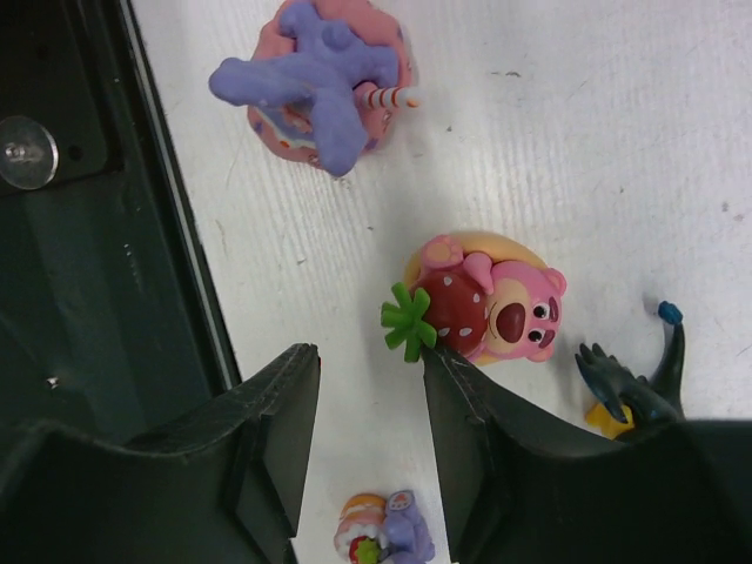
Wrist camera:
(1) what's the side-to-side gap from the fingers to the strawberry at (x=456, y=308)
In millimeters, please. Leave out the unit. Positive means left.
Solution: -31
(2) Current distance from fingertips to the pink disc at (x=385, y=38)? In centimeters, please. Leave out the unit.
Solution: 10.6
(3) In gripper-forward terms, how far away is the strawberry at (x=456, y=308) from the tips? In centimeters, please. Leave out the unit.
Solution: 1.1
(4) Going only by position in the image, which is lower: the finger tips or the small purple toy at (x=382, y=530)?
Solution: the small purple toy at (x=382, y=530)
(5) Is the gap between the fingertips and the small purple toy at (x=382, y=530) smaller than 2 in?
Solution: no
